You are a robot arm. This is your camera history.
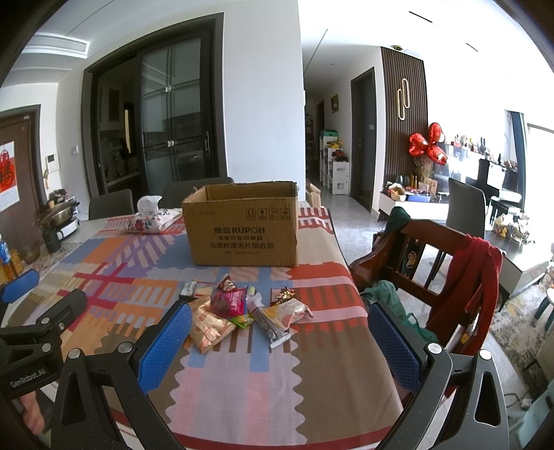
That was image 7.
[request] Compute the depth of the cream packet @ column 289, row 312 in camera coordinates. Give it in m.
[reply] 0.295 metres
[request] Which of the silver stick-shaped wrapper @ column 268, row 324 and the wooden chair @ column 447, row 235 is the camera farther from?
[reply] the wooden chair
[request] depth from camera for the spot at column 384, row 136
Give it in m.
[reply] 2.132 metres
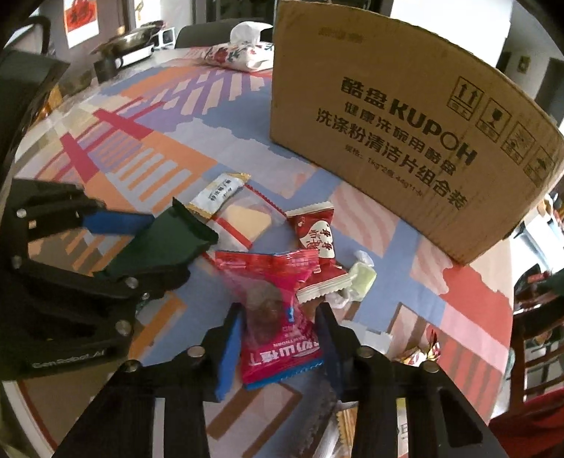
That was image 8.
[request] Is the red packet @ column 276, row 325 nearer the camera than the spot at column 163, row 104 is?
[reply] yep
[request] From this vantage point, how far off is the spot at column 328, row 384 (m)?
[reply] 0.107 metres
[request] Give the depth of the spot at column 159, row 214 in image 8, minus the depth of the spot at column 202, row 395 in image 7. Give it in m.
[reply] -0.029 metres
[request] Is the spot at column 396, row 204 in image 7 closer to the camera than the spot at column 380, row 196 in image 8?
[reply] nope
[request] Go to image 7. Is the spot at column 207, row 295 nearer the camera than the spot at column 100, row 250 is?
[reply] yep
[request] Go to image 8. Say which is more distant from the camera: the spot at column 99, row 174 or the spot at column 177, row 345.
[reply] the spot at column 99, row 174
